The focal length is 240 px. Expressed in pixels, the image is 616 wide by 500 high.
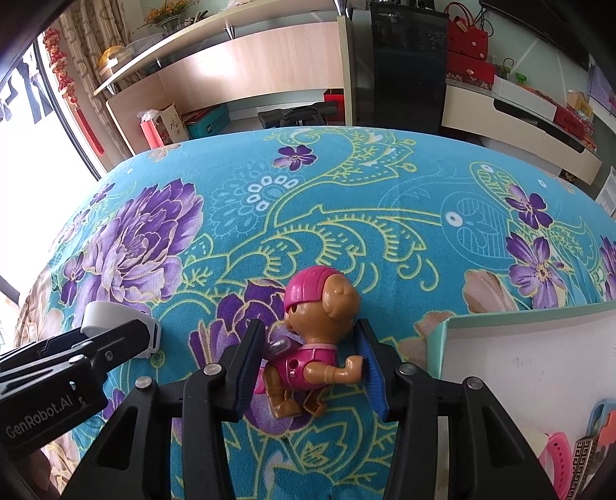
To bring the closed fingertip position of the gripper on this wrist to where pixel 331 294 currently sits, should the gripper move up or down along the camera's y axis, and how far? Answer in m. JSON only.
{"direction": "up", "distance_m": 0.024}

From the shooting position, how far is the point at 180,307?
151 millimetres

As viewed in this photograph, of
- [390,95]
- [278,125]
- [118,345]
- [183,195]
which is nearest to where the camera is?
[118,345]

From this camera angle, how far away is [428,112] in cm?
82.4

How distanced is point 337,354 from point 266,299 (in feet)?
0.212

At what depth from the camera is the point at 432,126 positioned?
34.31 inches

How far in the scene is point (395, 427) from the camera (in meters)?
0.095

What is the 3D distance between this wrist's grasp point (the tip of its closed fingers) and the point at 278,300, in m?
0.030

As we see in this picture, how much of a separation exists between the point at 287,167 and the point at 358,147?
7.6 centimetres

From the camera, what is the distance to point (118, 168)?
340 millimetres

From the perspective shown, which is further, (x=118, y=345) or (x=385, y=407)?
(x=118, y=345)

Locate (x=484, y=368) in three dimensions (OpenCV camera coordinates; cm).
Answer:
(10.4, 6.1, 9.9)

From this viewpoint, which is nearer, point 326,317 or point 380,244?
point 326,317

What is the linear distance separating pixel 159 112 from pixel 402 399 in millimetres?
1478

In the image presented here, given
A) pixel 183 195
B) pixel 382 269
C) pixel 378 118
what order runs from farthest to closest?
pixel 378 118, pixel 183 195, pixel 382 269

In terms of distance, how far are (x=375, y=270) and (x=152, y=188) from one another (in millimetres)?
291

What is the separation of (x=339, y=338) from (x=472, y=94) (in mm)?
1235

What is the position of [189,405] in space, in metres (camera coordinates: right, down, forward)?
(-0.035, 0.042, 0.055)

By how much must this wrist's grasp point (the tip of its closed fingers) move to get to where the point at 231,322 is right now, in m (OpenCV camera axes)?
(-0.049, 0.001, 0.014)

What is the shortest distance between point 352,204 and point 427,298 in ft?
0.299

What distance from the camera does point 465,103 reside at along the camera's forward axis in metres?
0.718

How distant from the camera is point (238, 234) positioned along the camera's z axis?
17.8 cm

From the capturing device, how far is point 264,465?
0.091 metres

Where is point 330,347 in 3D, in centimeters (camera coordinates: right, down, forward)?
(1.0, 3.7, 10.1)

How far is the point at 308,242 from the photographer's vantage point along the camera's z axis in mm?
166

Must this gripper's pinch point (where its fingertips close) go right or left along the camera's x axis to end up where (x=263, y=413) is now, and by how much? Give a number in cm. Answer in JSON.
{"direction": "left", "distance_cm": 2.5}
